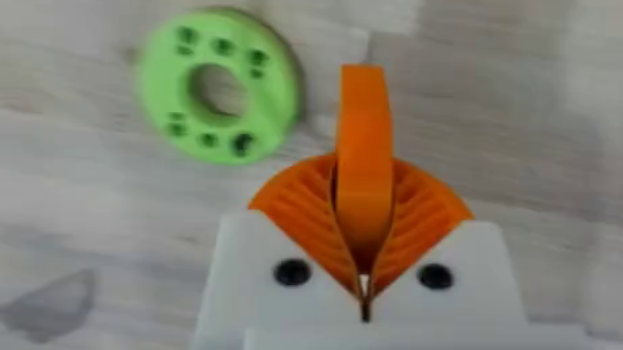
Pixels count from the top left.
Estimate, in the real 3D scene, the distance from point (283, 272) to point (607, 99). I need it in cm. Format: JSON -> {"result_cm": 21.9}
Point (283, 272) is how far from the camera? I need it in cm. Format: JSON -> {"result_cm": 14.7}
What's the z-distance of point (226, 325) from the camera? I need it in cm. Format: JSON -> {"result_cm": 13.1}
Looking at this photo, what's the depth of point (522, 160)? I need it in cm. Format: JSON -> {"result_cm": 28.7}
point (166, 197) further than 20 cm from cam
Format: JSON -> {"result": true}
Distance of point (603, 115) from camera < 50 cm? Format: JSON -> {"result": true}
